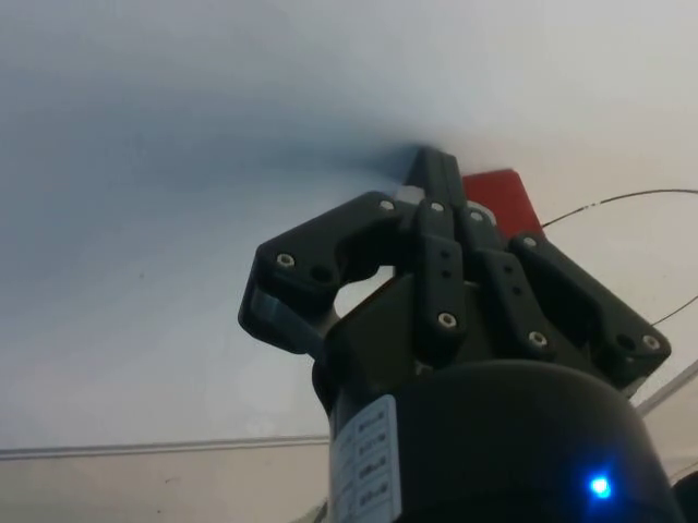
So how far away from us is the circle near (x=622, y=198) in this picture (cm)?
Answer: 30
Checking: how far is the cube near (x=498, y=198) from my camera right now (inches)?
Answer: 11
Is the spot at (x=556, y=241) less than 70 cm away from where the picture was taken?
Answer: Yes.
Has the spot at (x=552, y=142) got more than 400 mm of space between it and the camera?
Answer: No.
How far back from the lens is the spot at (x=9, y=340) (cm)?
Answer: 33
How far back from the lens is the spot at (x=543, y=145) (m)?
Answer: 0.27
